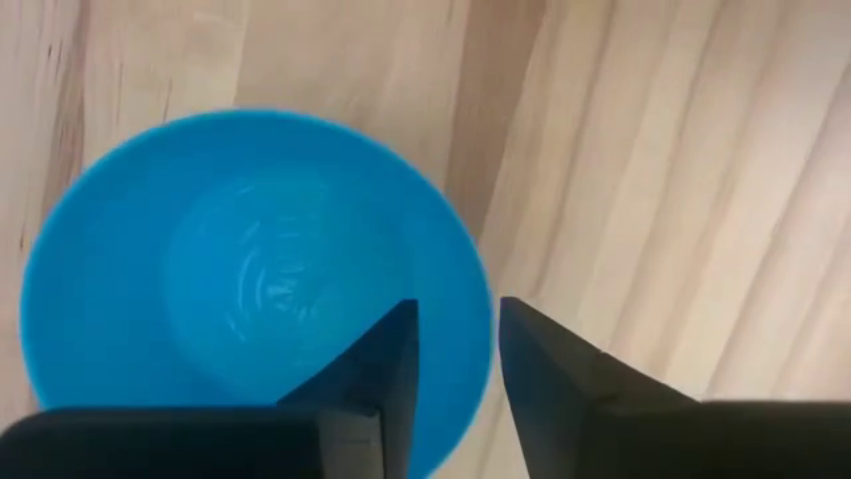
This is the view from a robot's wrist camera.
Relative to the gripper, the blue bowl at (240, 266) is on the left.
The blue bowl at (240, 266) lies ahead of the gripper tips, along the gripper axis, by 1.5in.
